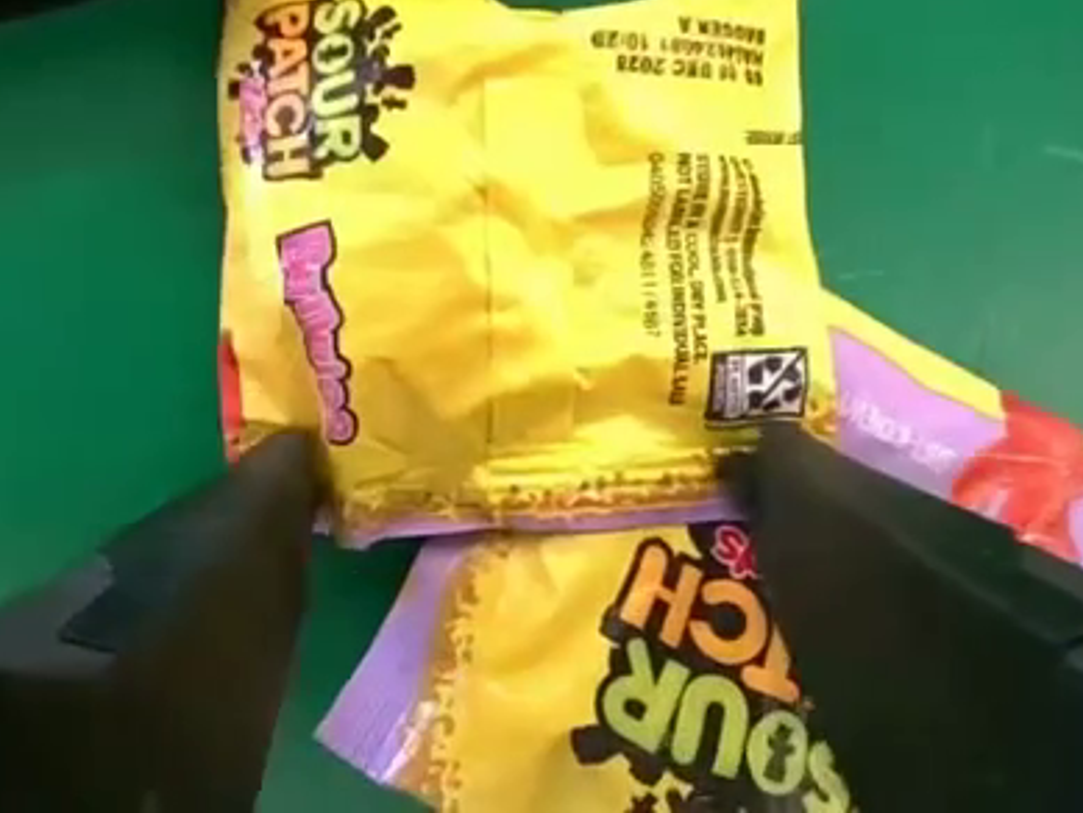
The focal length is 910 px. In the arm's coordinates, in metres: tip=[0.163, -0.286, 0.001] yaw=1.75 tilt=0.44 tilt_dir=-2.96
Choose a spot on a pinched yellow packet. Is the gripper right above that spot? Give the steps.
Pinched yellow packet: pixel (524, 265)
Where the gripper would land: (543, 465)
Offset right in the image: about -0.003 m
Offset up in the image: about 0.023 m
Image right, in the arm's axes = (cos(yaw), sin(yaw)) = (cos(1.75), sin(1.75)) = (-0.178, 0.984)
Image up, in the arm's axes = (-sin(yaw), cos(yaw)) = (-0.984, -0.178)
Move = offset right * image right + offset up * image up = -0.003 * (-0.178, 0.984) + 0.023 * (-0.984, -0.178) = (-0.022, -0.007) m
Target = tip + move = (0.163, -0.286) + (-0.022, -0.007) = (0.141, -0.293) m
Distance to move = sqrt((-0.022)^2 + (-0.007)^2) = 0.023 m
Lined up (within 0.02 m)? 0.023 >= 0.02, so no
